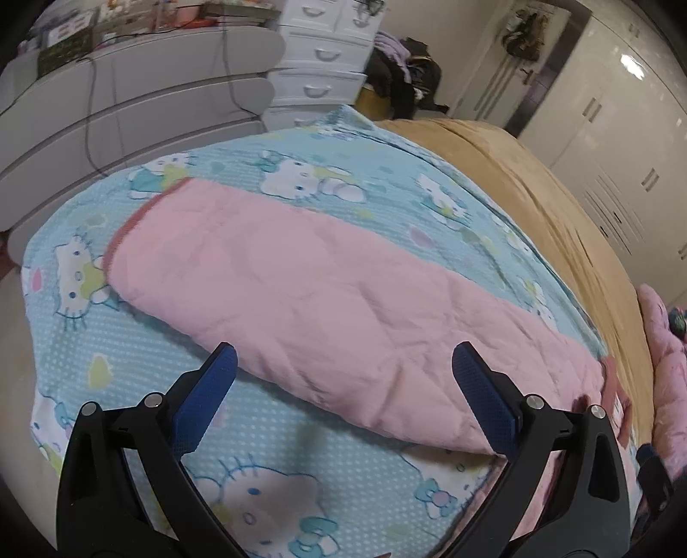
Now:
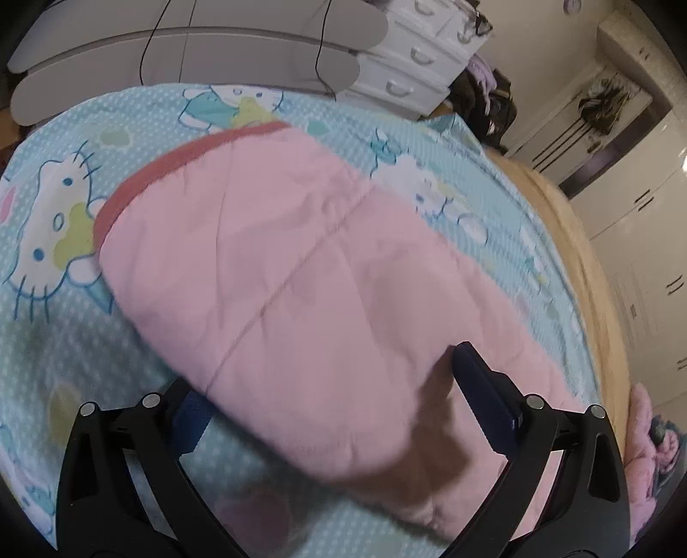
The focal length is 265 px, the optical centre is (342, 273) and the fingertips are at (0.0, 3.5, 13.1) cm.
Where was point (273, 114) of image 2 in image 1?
[187, 169]
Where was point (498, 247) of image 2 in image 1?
[380, 199]
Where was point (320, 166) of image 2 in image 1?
[208, 197]
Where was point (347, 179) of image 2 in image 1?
[225, 199]
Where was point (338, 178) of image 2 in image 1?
[219, 201]
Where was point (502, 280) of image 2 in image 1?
[384, 222]
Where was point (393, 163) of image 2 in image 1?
[276, 170]
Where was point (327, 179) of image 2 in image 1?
[213, 204]
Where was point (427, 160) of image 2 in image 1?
[309, 156]
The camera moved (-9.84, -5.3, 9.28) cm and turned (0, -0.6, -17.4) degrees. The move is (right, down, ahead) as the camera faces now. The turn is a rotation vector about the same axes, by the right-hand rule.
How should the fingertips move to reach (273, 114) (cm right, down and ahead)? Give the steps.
Match in image 1: (187, 169)
Lens distortion: too large to triangulate
Estimated depth ≈ 20.4 cm
Right of the camera ≈ -6.3 cm
Down from the camera ≈ -14.5 cm
Offset = (right, down, depth) - fingertips = (-6.3, -14.5, 20.4) - (0.0, 3.5, 13.1) = (-6.3, -18.0, 7.3) cm
Between the fingers? no
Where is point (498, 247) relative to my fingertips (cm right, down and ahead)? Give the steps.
Match in image 1: (380, 199)
Lens distortion: too large to triangulate
Estimated depth ≈ 29.2 cm
Right of the camera ≈ 19.7 cm
Down from the camera ≈ -3.3 cm
Offset = (right, down, depth) - fingertips = (19.7, -3.3, 29.2) - (0.0, 3.5, 13.1) = (19.7, -6.8, 16.1) cm
Between the fingers? no
